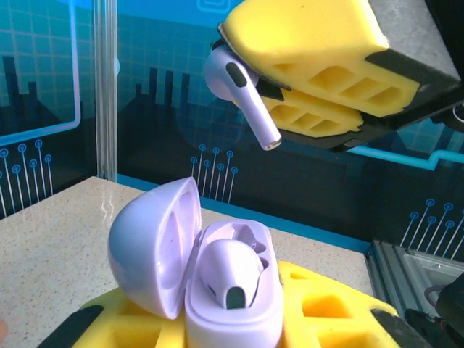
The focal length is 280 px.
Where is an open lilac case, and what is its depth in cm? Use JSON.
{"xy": [233, 330], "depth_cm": 4.8}
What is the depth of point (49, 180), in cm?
64.0
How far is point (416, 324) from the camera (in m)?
0.44
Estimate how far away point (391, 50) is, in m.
0.07
